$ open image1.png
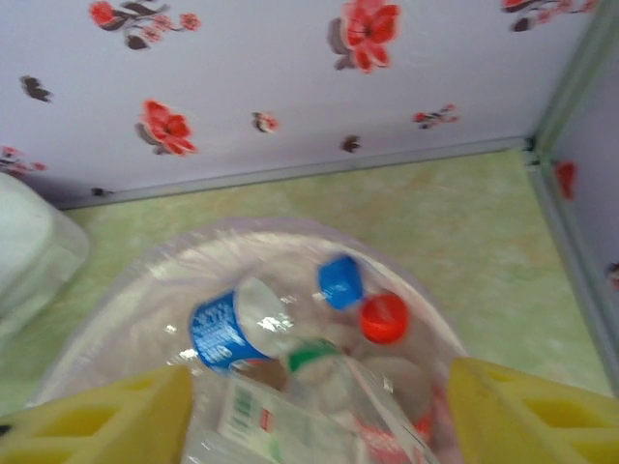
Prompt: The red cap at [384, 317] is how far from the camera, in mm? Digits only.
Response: 224

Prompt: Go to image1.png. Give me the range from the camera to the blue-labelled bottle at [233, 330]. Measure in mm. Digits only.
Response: 236

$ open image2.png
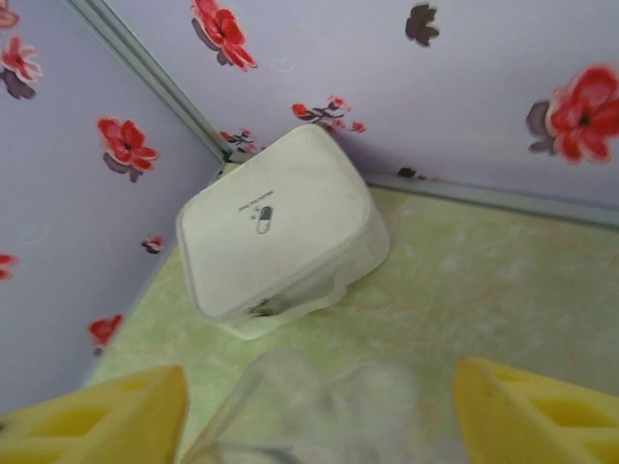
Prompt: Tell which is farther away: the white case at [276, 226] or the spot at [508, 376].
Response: white case at [276, 226]

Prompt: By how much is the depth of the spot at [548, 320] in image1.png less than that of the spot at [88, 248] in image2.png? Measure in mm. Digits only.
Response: 155

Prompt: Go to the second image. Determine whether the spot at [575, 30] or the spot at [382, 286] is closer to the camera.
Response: spot at [575, 30]

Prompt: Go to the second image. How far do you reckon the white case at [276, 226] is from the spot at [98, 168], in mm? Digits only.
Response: 349

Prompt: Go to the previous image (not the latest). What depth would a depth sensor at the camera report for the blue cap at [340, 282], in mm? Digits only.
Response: 228

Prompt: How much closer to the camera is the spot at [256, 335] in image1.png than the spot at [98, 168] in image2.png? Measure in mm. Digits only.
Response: 375

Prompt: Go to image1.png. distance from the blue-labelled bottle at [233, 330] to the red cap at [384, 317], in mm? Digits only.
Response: 94

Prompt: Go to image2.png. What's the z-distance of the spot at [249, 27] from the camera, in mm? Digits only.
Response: 450

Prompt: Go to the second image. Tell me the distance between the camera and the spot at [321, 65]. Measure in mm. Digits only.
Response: 447

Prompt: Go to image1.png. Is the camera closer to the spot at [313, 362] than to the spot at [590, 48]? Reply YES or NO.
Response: YES.

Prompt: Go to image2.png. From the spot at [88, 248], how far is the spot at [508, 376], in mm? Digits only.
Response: 689

